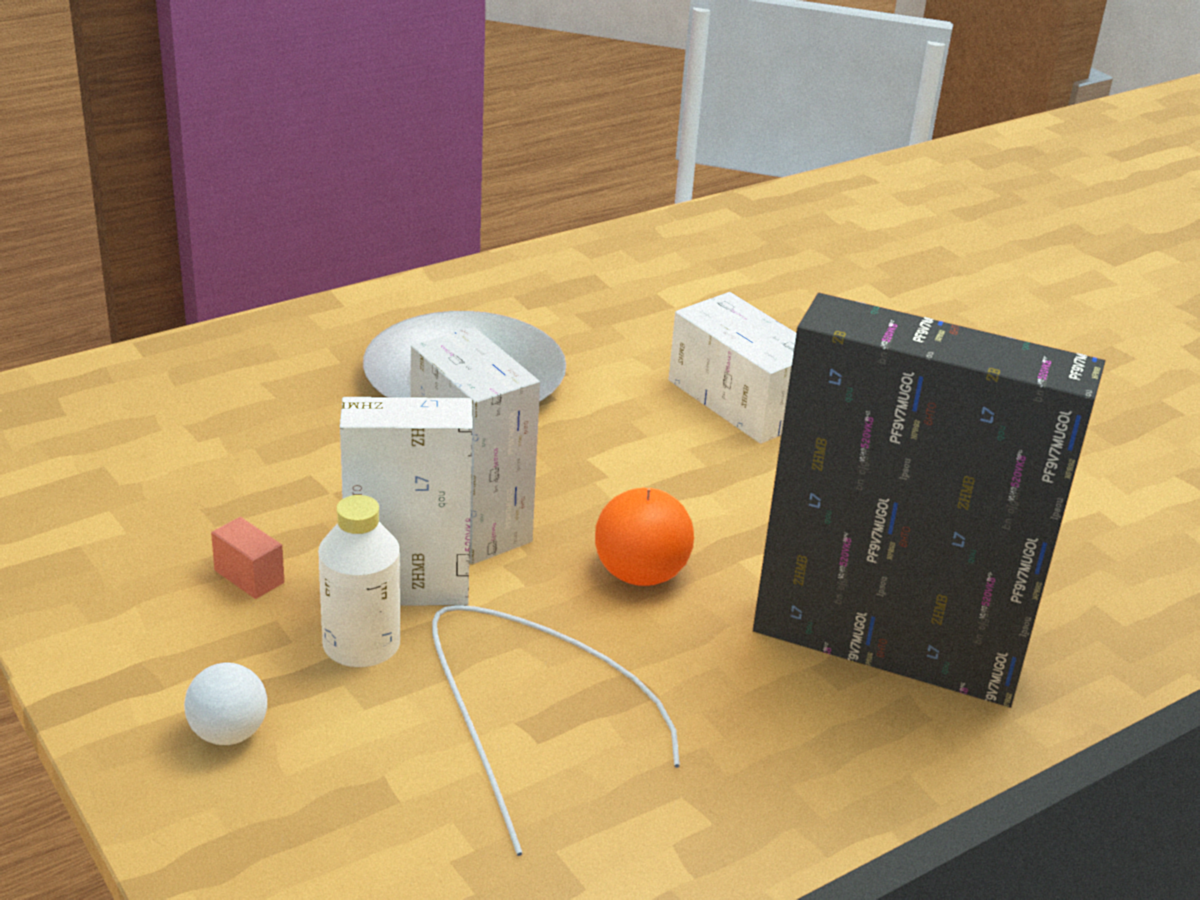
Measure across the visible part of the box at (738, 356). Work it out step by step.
Actual size ≈ 10.1 cm
Edges: (706, 405), (766, 315)
Size in the image = √((766 − 706)² + (405 − 315)²) = 108 px
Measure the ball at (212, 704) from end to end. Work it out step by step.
Actual size ≈ 5.5 cm
Edges: (184, 704), (266, 704)
Size in the image = 266 − 184 = 82 px
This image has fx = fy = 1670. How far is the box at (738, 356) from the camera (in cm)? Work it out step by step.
Depth = focal length × actual size / size in the image = 1670 × 10.1 / 108 = 156.2 cm
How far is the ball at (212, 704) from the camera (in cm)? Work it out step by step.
Depth = focal length × actual size / size in the image = 1670 × 5.5 / 82 = 112.0 cm
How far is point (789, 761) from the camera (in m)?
1.197
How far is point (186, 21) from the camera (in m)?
2.731
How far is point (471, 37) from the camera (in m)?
3.057
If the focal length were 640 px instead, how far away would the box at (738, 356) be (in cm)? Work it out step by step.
Depth = focal length × actual size / size in the image = 640 × 10.1 / 108 = 59.9 cm
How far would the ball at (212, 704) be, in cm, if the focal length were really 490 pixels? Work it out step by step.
Depth = focal length × actual size / size in the image = 490 × 5.5 / 82 = 32.9 cm
